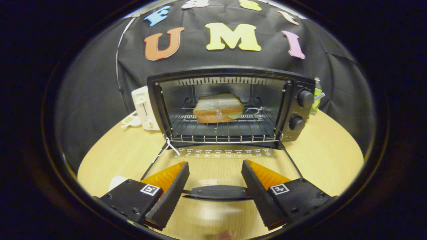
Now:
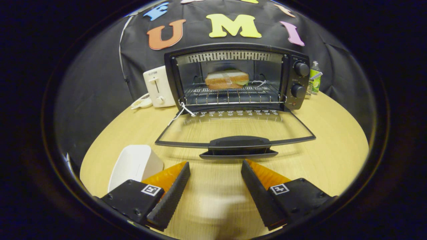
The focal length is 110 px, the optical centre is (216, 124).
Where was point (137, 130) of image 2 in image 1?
[125, 155]
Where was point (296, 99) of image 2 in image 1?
[294, 132]
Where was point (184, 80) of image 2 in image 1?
[172, 105]
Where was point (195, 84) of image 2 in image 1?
[186, 109]
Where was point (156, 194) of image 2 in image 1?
on the gripper
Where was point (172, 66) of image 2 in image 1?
[155, 94]
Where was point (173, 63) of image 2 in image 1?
[156, 90]
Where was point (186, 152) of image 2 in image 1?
hidden
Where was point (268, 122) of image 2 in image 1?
[260, 158]
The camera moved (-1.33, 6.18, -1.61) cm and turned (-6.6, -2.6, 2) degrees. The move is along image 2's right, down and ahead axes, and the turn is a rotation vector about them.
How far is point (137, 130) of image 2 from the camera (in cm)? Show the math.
In image 1: (125, 155)
Lens distortion: too large to triangulate
Estimated depth ≈ 24.8 cm
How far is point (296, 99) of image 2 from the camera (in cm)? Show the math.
In image 1: (294, 132)
Lens distortion: too large to triangulate
Estimated depth ≈ 21.6 cm
